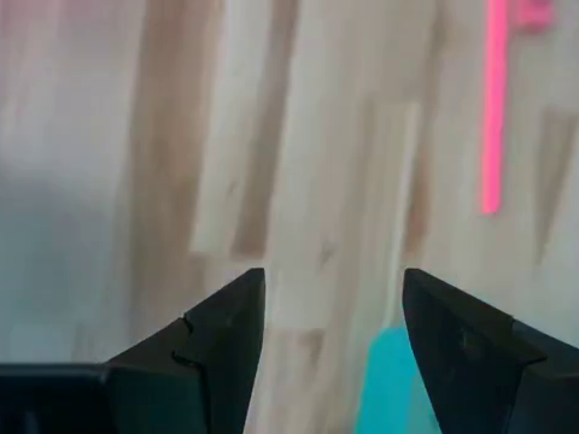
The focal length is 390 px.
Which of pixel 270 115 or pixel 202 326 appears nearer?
pixel 202 326

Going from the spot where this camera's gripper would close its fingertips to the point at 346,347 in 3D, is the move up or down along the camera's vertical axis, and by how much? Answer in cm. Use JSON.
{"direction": "down", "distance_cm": 6.4}

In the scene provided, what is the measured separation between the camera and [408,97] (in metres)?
0.26

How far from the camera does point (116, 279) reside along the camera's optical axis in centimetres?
22.5

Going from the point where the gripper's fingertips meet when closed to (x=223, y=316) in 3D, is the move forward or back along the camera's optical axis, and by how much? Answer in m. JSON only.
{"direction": "back", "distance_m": 0.034}

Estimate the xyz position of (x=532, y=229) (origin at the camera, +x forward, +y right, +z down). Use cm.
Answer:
(27.1, 17.4, 0.9)

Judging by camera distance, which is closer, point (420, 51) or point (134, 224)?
point (134, 224)

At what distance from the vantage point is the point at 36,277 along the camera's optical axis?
0.22 meters

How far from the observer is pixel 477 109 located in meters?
0.26

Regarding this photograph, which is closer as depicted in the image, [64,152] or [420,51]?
[64,152]

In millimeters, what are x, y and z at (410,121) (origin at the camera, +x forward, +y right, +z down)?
(255, 80, -63)

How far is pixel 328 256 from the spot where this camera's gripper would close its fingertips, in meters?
0.14

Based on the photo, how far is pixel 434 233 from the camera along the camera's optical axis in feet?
0.85

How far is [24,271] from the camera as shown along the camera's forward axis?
21.8cm

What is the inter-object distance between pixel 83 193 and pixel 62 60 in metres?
0.07

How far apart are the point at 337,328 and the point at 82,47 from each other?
8.76 inches

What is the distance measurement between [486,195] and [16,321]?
0.979ft

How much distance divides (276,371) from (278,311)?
1.47 inches

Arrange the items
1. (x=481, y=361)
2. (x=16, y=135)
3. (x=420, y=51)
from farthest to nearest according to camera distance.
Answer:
(x=420, y=51) > (x=16, y=135) > (x=481, y=361)

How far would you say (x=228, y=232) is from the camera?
0.774ft

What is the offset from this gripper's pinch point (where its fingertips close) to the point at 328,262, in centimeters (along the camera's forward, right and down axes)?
(13.7, 1.0, 0.8)

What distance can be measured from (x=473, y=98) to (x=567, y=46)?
0.291 ft

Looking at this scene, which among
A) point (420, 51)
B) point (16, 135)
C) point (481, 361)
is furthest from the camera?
point (420, 51)

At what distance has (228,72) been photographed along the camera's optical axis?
0.775 ft

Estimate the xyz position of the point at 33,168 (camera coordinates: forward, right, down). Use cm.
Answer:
(21.9, -14.0, -2.7)

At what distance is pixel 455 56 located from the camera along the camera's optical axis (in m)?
0.26

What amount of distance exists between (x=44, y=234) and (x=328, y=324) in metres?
0.17
